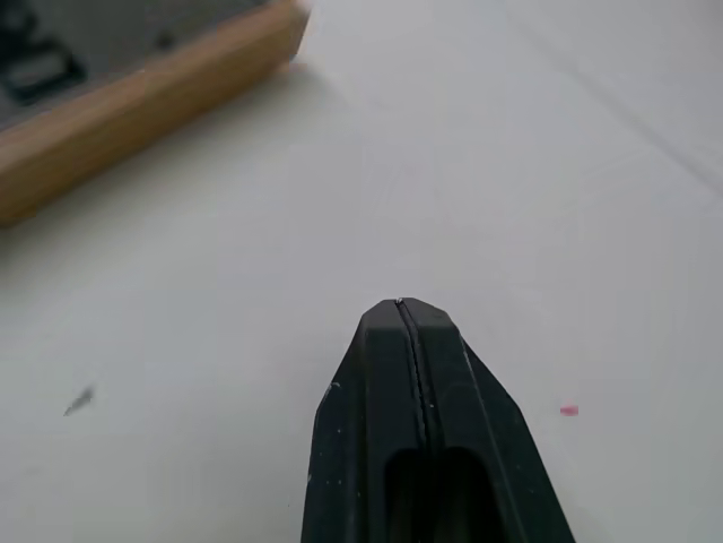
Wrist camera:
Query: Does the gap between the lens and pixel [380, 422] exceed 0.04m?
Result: Yes
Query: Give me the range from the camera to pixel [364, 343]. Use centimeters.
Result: About 7.1cm
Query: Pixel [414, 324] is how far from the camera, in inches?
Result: About 3.0in
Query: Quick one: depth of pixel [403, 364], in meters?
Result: About 0.067m
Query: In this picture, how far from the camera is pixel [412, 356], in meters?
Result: About 0.069m
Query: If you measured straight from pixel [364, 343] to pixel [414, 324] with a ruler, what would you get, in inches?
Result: About 0.4in
